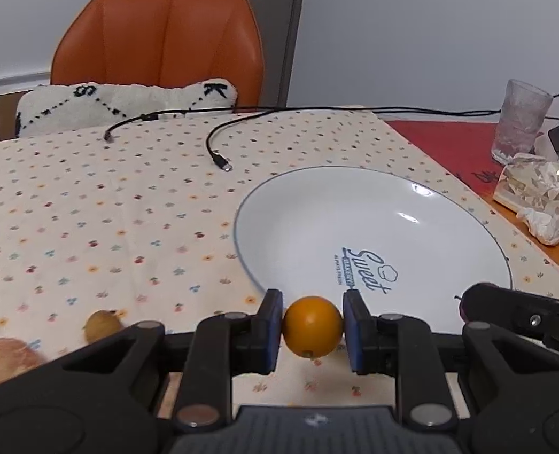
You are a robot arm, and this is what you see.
Prompt: camera to point <367, 337> distance pls
In cm, please.
Response: 10.5

Prompt: Point <12, 277> — depth? In cm, please.
Response: 24.6

Prompt: Guess how far point <483, 186> is from the lens. In cm, please.
Response: 45.5

Prompt: Give the 3D distance separating point <367, 337> and point <488, 208>. In cm, please.
Response: 36.0

Prompt: How far off is point <546, 293> from whoever took this picture? In cm, please.
Response: 29.3

